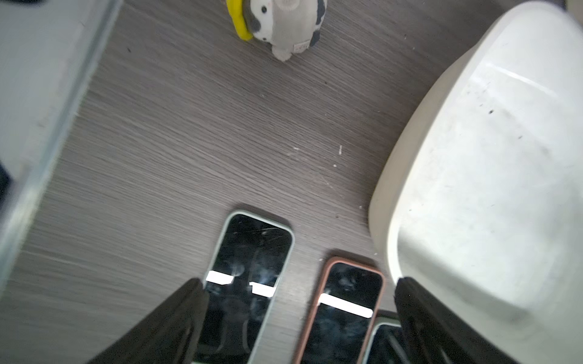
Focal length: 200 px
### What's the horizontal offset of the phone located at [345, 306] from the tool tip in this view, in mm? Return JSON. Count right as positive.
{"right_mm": 57}

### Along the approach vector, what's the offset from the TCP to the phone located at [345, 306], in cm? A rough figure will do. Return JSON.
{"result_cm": 8}

